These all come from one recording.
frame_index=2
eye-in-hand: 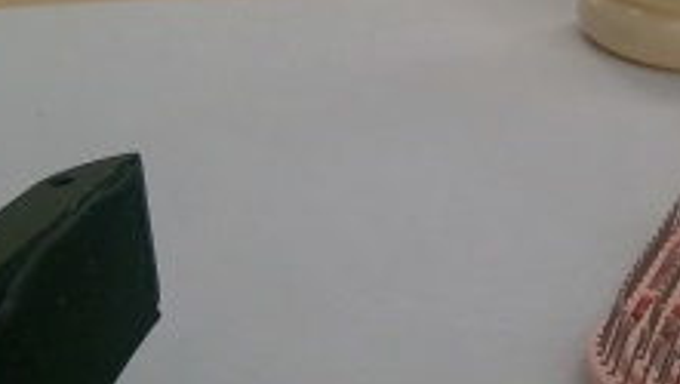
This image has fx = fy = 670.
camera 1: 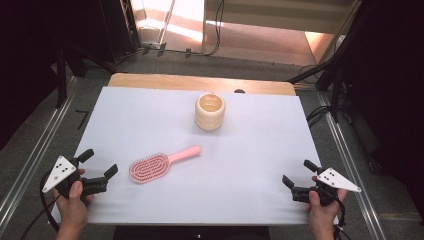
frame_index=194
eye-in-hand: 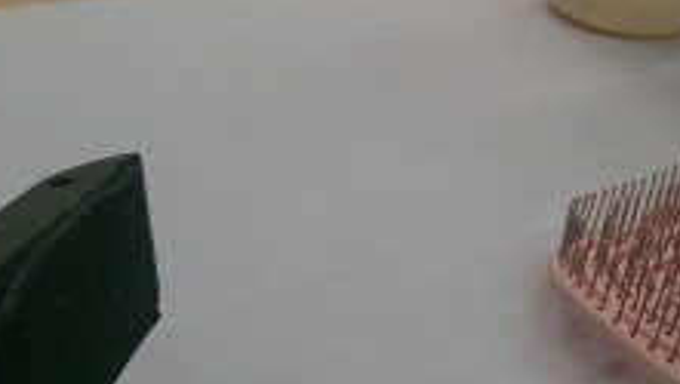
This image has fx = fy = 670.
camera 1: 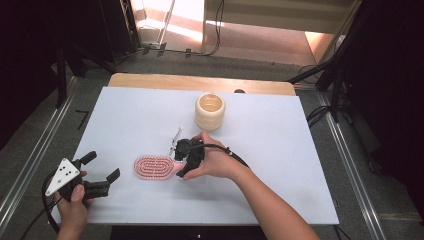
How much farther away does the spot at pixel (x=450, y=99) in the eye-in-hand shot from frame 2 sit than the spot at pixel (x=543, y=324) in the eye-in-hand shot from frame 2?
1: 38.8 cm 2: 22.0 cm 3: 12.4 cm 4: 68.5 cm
3
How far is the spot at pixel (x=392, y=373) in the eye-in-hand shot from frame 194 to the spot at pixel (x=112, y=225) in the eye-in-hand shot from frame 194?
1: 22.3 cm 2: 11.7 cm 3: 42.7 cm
2
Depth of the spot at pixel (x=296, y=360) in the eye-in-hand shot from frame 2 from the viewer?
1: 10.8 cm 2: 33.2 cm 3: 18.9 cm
3
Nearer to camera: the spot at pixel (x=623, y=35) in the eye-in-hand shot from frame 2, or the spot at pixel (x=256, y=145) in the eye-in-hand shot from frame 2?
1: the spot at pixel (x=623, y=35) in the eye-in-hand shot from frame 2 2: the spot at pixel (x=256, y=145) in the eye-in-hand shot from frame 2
2
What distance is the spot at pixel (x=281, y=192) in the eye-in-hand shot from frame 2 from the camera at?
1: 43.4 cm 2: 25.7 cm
2
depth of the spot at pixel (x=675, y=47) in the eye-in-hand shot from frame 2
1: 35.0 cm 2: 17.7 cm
1
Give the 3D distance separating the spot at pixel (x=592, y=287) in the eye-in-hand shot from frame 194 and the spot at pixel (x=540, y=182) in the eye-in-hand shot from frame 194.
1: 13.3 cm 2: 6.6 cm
2
